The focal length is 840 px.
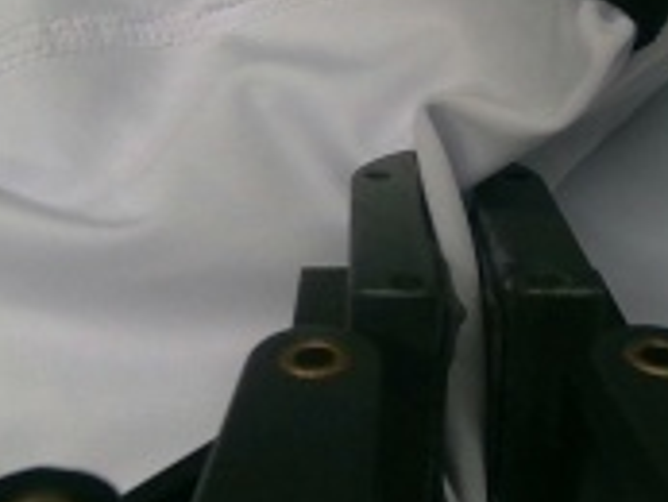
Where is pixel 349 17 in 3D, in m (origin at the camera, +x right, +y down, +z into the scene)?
(0.002, -0.031, 0.107)

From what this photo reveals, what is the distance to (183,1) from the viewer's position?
11.7 cm

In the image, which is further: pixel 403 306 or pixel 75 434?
pixel 75 434

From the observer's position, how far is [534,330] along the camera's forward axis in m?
0.072

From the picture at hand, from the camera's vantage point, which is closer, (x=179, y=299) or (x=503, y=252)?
(x=503, y=252)

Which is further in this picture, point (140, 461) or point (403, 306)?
point (140, 461)

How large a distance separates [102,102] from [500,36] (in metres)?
0.052

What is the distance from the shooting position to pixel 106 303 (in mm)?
99

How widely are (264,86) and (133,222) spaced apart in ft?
0.076

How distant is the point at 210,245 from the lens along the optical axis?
9.8cm

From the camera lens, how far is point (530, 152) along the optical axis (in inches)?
3.63

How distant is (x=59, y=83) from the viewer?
0.111 metres

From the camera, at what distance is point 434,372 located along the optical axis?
0.244 ft

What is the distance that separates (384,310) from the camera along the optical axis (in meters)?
0.073

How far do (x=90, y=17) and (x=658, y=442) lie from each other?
0.306ft

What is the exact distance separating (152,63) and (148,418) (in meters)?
0.047

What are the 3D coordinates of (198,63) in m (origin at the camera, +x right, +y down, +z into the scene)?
(-0.018, -0.025, 0.111)

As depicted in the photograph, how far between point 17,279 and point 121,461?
0.025m

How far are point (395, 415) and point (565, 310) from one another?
1.7cm

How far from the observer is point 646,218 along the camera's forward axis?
11.3 cm

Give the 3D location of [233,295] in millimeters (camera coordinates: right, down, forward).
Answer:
(-11, 5, 97)
